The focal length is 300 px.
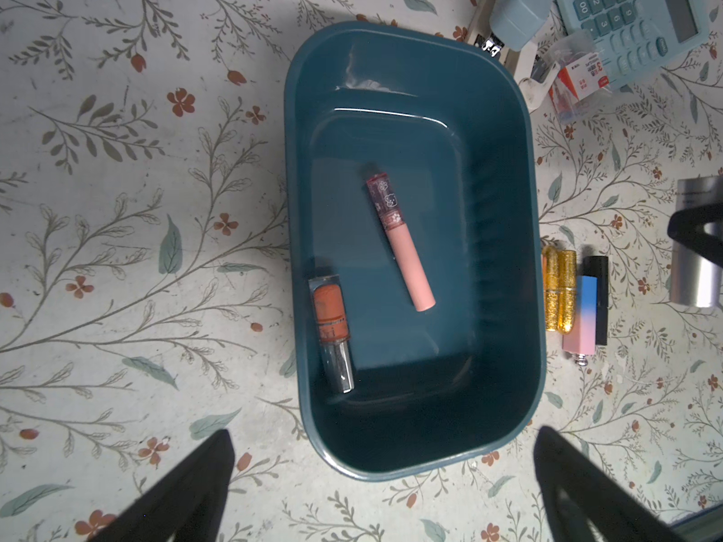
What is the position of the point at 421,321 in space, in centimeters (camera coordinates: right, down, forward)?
(5.0, 3.9, 24.4)

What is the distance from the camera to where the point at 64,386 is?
18.8cm

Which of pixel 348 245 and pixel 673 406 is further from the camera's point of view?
pixel 673 406

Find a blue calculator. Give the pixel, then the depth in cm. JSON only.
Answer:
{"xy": [627, 31], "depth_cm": 29.6}

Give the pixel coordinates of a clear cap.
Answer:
(329, 323)

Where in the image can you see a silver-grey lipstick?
(695,282)

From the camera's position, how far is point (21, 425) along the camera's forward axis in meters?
0.183

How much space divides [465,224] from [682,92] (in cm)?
36.3

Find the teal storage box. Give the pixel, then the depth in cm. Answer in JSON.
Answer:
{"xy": [486, 234], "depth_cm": 24.3}

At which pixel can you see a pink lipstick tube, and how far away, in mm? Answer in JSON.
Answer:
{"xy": [400, 245], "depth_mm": 227}

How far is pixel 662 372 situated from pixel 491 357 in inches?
9.69

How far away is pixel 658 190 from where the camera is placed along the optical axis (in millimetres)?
331

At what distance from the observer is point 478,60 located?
19.6 centimetres

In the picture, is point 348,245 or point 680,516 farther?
point 680,516

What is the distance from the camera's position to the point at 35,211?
18.8 cm

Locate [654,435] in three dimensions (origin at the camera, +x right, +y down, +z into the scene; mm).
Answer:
(325, 171, 315)

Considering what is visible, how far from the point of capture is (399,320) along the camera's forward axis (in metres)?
0.239

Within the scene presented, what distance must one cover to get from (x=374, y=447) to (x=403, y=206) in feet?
0.531

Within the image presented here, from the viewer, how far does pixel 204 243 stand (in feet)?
0.688

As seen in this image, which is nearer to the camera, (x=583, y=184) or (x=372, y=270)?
(x=372, y=270)

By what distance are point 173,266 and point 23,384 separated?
0.096m

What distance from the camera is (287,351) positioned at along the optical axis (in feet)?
0.722
